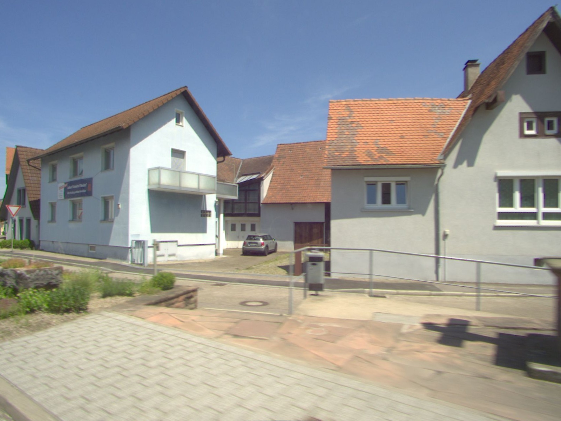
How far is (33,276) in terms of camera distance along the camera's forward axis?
5923mm

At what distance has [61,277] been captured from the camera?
6278mm

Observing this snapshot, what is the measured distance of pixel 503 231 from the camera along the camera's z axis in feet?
40.3

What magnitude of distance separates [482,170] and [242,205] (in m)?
22.6

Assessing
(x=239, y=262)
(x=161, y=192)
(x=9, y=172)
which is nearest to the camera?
(x=161, y=192)

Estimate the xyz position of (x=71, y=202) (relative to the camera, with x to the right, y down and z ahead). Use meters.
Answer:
(-13.03, -0.47, 21.40)

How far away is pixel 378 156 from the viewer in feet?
42.8

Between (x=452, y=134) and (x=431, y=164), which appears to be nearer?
(x=431, y=164)

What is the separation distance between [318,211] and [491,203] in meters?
14.4

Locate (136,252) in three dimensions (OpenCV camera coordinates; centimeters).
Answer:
(-702, 196, 1678)

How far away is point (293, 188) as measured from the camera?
2754 cm

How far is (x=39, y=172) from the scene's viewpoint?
27086 millimetres

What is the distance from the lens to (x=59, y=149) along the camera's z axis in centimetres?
2069

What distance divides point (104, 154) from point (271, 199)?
12.5m

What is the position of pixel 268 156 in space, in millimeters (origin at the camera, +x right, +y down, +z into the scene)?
(-1236, -5077, 33716)

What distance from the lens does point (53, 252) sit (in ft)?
71.2

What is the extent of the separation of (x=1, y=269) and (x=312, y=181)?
2270cm

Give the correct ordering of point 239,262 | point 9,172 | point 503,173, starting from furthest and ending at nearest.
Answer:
point 9,172
point 239,262
point 503,173

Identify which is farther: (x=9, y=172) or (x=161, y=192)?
(x=9, y=172)

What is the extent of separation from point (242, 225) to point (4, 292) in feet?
75.7

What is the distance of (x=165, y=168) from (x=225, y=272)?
6.36 m

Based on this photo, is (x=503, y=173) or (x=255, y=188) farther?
(x=255, y=188)

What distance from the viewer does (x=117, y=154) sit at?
699 inches
